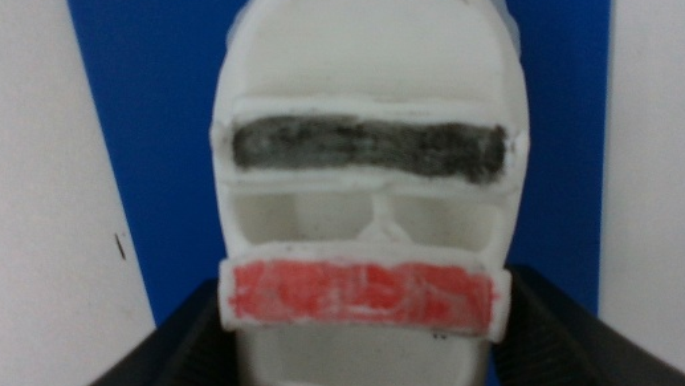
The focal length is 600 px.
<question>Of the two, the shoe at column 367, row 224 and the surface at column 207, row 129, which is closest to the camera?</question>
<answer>shoe at column 367, row 224</answer>
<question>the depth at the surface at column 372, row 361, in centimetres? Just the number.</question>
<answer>10.5</answer>
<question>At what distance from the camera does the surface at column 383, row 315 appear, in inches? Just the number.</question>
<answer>3.8</answer>
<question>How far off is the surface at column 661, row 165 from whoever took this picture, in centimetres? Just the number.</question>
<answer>13.9</answer>
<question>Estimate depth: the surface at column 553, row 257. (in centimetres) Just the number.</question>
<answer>14.9</answer>
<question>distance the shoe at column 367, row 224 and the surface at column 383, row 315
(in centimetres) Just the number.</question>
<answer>1.6</answer>
